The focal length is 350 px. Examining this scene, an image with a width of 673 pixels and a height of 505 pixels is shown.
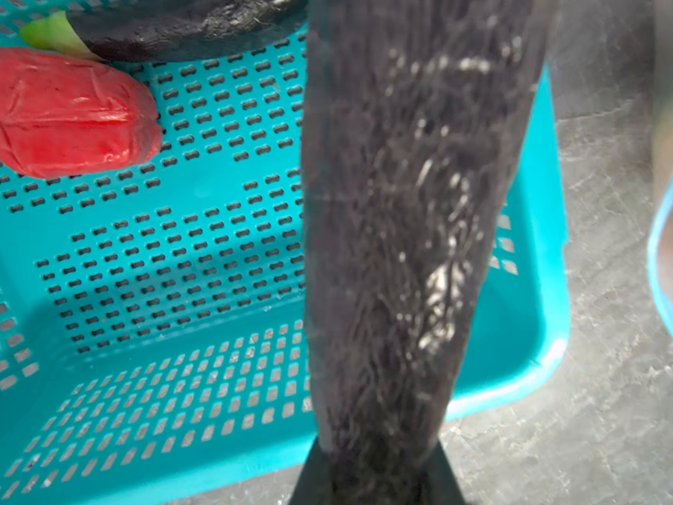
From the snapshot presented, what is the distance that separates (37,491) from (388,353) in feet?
0.727

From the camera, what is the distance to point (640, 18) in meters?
0.212

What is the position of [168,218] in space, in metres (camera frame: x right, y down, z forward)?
(-0.112, -0.021, 0.249)

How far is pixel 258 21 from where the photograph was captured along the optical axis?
0.191m

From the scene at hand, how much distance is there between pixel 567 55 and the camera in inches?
8.62

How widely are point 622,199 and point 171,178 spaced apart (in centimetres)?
31.6

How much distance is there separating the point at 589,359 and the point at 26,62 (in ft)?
1.303

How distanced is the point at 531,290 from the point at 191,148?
217mm

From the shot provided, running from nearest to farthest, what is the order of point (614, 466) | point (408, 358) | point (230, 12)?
point (408, 358), point (230, 12), point (614, 466)

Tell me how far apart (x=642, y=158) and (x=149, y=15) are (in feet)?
1.054

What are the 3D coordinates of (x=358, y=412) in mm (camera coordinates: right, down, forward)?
(4, 27, 62)

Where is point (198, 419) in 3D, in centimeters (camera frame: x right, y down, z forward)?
(-7.3, 8.4, 19.6)

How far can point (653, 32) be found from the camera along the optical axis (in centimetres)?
21.4

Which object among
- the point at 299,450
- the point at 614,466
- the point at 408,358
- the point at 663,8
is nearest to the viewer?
the point at 408,358

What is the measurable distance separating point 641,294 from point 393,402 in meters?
0.296

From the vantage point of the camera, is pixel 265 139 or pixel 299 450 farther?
pixel 265 139

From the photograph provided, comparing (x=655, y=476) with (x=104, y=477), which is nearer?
(x=104, y=477)

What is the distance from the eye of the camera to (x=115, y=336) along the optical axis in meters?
0.268

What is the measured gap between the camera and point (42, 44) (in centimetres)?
20.8

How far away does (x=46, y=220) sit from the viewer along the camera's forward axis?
25.3cm

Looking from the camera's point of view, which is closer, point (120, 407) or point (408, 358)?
point (408, 358)

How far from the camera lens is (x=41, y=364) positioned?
26.0 centimetres

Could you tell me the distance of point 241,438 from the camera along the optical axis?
0.173 m
